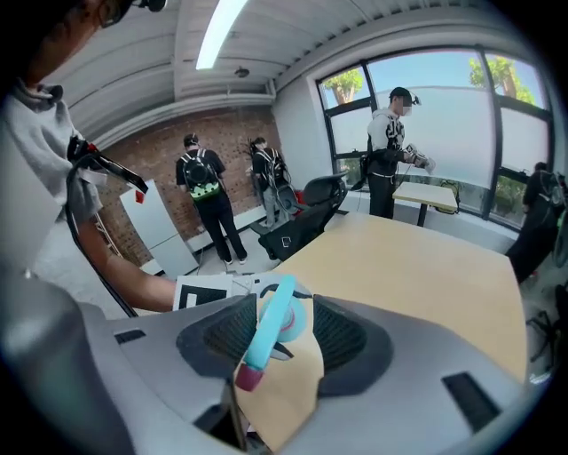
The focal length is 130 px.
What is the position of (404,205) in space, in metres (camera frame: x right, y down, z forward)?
(1.710, -0.367, 1.501)

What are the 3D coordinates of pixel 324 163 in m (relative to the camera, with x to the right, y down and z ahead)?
(0.792, -1.318, 2.355)

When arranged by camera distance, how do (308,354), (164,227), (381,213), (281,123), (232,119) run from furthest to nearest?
(281,123) > (232,119) > (164,227) > (381,213) > (308,354)

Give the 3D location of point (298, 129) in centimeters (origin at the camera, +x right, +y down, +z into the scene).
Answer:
(31.4, -207.6, 232.9)

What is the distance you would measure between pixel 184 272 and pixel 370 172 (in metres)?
2.838

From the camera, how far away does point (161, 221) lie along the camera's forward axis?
58.91 inches

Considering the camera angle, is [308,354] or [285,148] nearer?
[308,354]

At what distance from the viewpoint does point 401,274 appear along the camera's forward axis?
375 mm

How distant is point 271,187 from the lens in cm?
225.7

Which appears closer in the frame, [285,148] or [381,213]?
[381,213]

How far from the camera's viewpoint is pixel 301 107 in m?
1.991

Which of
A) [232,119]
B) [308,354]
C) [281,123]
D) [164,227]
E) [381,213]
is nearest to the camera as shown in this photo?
[308,354]

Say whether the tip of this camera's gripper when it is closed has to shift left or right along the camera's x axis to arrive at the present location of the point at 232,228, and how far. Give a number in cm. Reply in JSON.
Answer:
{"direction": "left", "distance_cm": 68.5}

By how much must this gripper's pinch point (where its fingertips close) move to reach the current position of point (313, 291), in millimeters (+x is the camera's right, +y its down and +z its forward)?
(112, 151, 327)

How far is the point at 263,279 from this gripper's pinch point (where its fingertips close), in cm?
10.6

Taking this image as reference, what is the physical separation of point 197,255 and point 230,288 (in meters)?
2.825

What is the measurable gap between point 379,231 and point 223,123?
9.835 ft

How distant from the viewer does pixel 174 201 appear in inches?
78.14

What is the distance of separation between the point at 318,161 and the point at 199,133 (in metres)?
2.307

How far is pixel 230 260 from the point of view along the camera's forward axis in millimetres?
1980

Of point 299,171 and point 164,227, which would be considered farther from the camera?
point 299,171

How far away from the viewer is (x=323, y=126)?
6.808 feet

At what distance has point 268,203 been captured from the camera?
7.910 ft

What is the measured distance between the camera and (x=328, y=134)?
2.159 meters

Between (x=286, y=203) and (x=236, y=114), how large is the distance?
6.888 ft

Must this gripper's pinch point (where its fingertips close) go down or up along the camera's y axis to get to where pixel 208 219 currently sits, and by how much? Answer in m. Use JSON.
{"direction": "up", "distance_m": 0.214}

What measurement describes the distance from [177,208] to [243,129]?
2.015m
